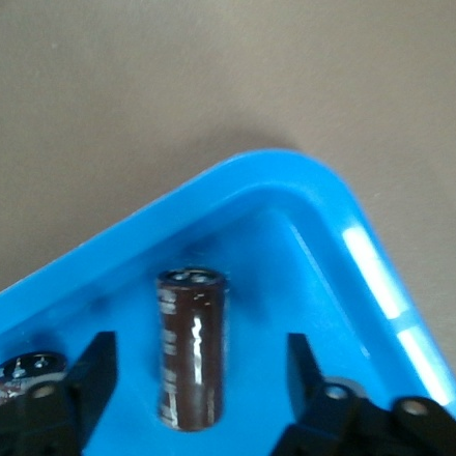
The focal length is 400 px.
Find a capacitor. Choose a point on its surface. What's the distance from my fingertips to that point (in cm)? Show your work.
Where the fingertips would meet: at (200, 363), depth ≈ 16.4 cm
Capacitor: at (192, 347), depth ≈ 15.9 cm
Ahead = object depth - fingertip depth = 15.9 - 16.4 = -0.5 cm
Right of the fingertips ≈ -0.3 cm
Down from the fingertips ≈ -0.8 cm
Straight-line distance = √(ahead² + right² + down²) = √((-0.5)² + (-0.3)² + (-0.8)²) = 1.0 cm
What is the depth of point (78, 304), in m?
0.179
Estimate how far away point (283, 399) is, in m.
0.185
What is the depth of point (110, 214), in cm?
18.1
